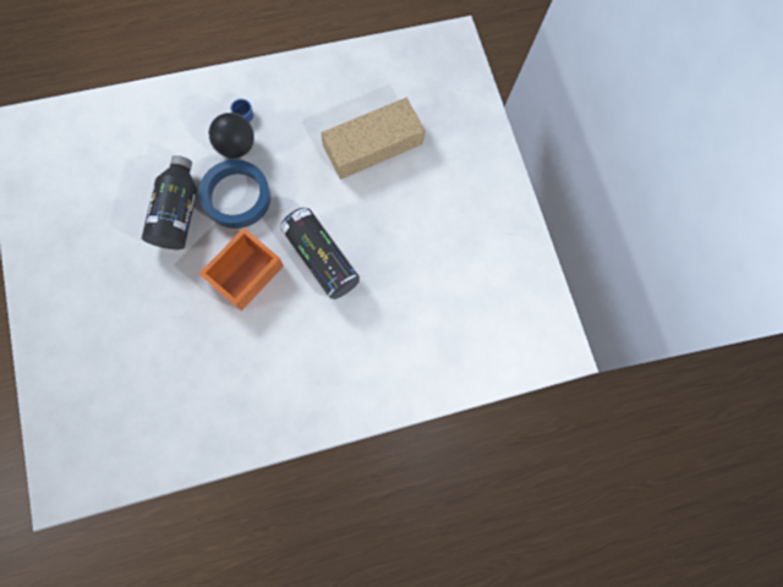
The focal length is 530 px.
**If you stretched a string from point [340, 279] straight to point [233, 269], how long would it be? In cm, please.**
17

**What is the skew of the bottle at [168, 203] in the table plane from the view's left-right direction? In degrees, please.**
84

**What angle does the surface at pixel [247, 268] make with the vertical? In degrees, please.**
90

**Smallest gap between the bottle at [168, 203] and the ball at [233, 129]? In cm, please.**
4

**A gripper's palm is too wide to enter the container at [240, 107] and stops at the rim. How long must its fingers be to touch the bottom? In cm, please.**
2

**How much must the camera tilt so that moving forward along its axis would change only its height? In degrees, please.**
14

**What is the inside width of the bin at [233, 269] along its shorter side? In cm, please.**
6

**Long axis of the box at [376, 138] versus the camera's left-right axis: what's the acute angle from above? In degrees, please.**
27

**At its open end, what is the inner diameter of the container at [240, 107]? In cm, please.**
3

